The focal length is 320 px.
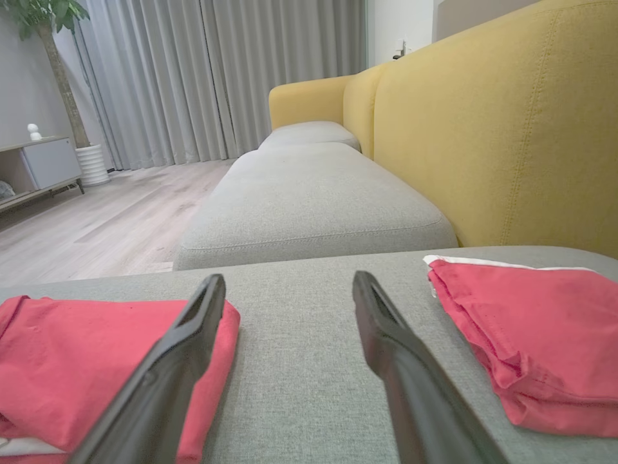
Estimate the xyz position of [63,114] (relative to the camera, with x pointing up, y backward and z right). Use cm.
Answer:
(114.2, -292.3, -236.8)

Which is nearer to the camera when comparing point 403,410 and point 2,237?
point 403,410

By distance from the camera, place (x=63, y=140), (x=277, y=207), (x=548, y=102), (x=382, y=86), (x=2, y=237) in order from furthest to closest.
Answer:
(x=63, y=140) > (x=2, y=237) > (x=382, y=86) > (x=277, y=207) > (x=548, y=102)

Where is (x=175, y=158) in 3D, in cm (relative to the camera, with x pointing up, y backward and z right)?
(85.3, -366.1, -156.4)

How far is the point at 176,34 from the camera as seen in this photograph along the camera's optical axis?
10.574ft

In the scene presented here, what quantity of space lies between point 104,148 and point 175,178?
1368mm

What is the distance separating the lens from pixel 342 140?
173.0 cm

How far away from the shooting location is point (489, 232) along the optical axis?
57.1cm

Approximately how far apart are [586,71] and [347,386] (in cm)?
51.5

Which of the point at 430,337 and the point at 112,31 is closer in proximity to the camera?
the point at 430,337

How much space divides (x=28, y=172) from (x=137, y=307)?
2.718 metres

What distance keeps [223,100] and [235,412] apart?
145.92 inches

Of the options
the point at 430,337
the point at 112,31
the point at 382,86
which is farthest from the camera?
the point at 112,31

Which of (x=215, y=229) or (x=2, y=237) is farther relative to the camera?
(x=2, y=237)

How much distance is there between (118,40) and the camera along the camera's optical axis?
3.220 meters

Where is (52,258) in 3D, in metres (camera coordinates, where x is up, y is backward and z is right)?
(-0.125, -1.421, -1.244)

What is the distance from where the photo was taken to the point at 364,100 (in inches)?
65.97

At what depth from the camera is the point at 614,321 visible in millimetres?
226

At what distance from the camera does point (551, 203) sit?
50.2cm

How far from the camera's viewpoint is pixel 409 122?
0.967 metres

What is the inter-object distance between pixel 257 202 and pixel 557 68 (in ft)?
1.757

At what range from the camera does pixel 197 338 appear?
7.8 cm

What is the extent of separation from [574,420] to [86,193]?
10.996ft
